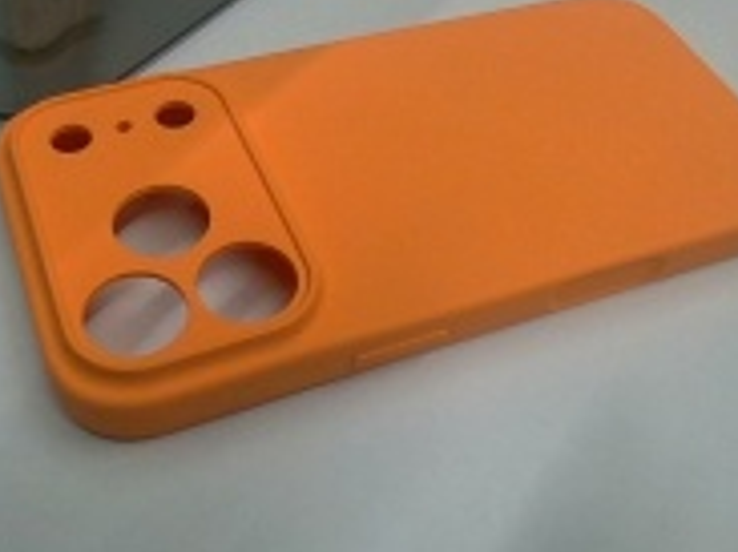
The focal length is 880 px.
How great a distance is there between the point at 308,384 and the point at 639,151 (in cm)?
8.6

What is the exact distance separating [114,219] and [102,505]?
2.02 inches

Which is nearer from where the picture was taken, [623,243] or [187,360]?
[187,360]

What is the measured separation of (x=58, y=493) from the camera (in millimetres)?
138

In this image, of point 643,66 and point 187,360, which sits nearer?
point 187,360

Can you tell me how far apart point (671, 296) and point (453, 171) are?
0.051 m

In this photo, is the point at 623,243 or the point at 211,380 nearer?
the point at 211,380

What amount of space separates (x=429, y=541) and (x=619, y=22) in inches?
5.30

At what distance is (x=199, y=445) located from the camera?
14.6 cm

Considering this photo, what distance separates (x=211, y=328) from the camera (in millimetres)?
144

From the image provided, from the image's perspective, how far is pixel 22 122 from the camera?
6.64 inches

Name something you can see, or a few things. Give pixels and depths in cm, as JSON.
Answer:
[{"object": "case", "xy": [413, 203], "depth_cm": 17.0}]

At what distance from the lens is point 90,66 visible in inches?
7.82

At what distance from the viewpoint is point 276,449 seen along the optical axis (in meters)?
0.148

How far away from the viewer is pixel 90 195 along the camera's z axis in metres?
0.159

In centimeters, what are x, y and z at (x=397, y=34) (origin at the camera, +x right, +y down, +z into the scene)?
(0.6, -5.4, 20.1)

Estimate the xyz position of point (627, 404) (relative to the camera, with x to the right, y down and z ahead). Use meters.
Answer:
(0.047, 0.024, 0.162)

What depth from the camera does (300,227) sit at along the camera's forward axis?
159 mm
